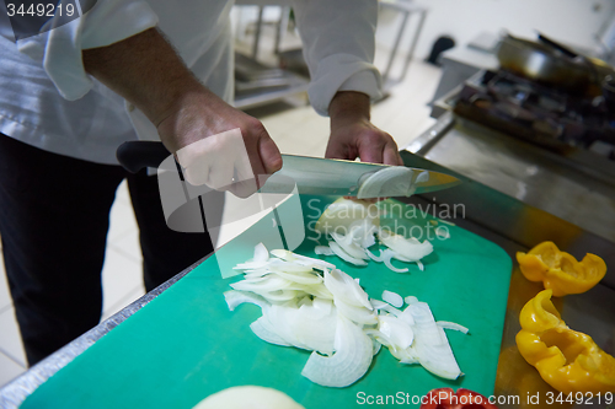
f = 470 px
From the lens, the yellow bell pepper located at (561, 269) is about 0.484m away.
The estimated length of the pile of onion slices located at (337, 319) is 0.207m.
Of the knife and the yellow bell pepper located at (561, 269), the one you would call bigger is the knife.
